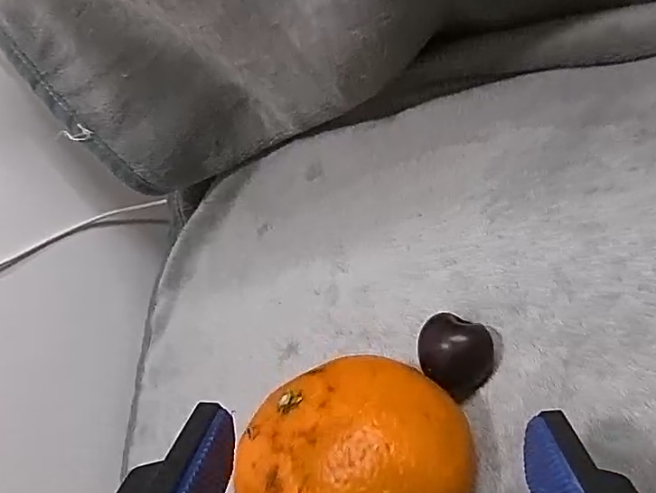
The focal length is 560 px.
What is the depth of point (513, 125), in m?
0.192
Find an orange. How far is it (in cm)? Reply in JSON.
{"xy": [356, 460], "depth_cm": 13.4}
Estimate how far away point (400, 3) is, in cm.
17.1
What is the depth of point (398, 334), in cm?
20.2
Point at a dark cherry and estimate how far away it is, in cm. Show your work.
Position in the image: (456, 350)
Edges: (425, 324), (488, 378)
Size in pixels = sqrt((488 - 425)^2 + (378 - 324)^2) = 83 px
True size: about 2.6 cm
Depth = focal length * true size / size in pixels = 560 * 2.6 / 83 = 17.5 cm
